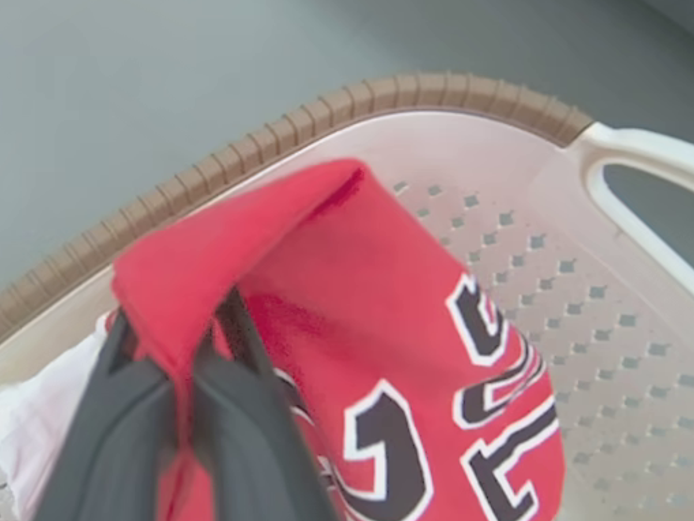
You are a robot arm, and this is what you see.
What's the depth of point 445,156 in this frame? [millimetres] 254mm
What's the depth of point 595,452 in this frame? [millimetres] 297mm
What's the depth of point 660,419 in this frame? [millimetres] 266mm
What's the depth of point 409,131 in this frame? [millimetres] 246mm
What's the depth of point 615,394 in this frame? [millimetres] 276mm
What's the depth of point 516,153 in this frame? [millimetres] 243mm
